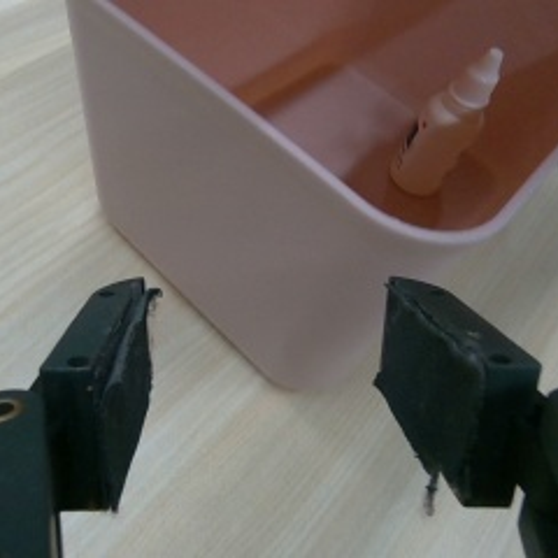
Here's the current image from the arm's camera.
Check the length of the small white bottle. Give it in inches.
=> 3.3 inches
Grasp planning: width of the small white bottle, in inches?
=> 1.2 inches
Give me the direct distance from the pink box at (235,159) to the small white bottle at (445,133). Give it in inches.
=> 6.6 inches
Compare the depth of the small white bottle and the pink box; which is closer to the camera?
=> The pink box
